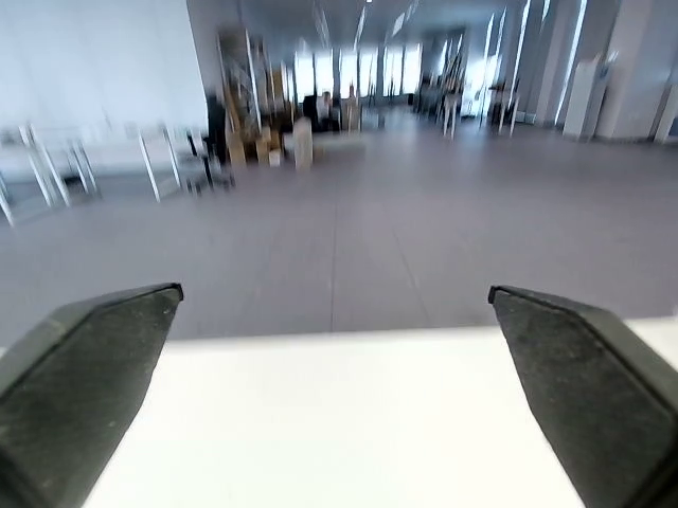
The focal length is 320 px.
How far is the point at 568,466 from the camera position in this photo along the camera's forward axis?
69mm

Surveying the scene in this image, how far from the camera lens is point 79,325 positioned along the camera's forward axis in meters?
0.066

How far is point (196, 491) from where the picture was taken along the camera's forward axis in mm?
257

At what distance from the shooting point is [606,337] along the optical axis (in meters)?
0.061

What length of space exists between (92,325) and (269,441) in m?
0.262

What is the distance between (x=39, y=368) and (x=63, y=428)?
0.012m

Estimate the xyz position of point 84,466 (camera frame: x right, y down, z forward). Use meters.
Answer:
(-0.051, 0.039, 0.064)

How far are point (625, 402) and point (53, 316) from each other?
0.110m

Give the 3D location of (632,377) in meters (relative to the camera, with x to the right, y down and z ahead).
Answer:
(0.050, 0.018, 0.054)

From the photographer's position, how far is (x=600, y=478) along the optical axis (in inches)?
2.37

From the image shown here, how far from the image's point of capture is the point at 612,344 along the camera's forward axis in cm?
5.9

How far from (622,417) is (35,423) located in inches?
3.94

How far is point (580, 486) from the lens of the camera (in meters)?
0.066

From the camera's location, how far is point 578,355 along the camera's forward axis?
65mm

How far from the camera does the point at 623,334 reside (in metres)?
0.061

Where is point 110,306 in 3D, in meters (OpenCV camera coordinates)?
(-0.052, 0.008, 0.074)
